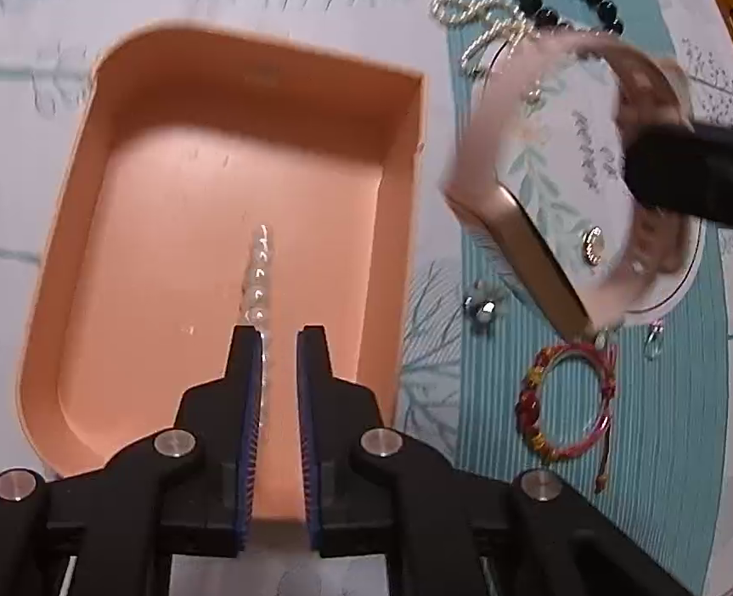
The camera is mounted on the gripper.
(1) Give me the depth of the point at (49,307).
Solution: The point at (49,307) sits about 0.162 m away.
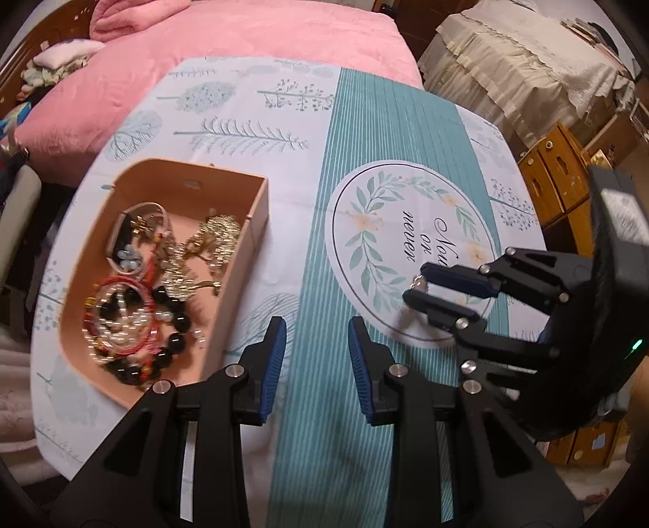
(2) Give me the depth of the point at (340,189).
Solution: The point at (340,189) sits about 0.237 m away.
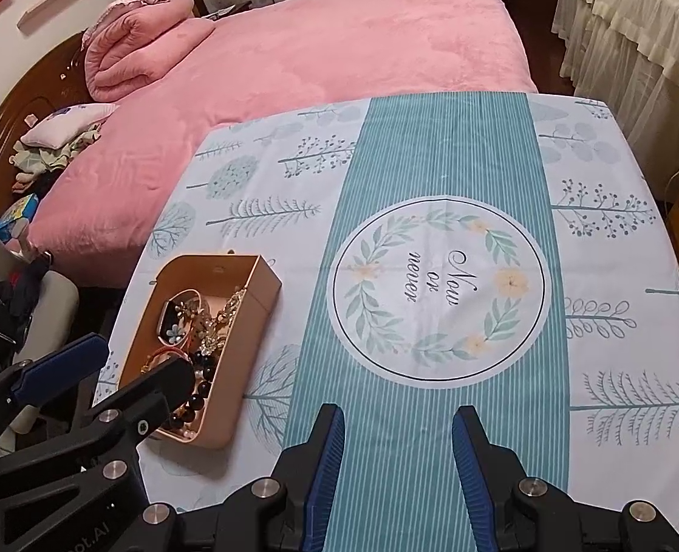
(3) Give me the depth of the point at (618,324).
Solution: The point at (618,324) sits about 0.256 m away.
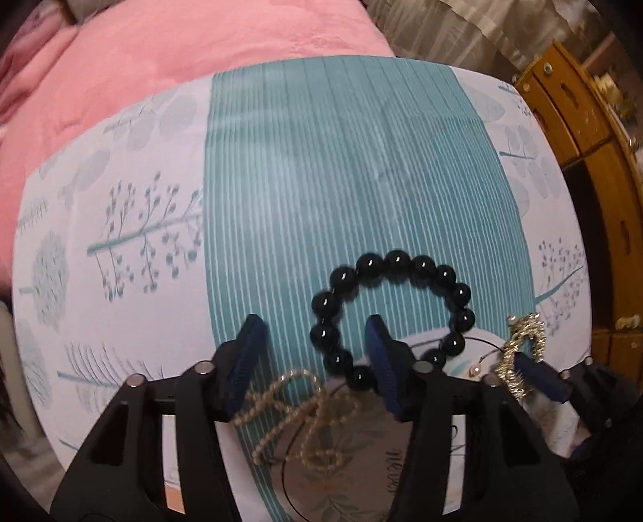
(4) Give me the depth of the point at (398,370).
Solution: The point at (398,370) sits about 0.079 m away.
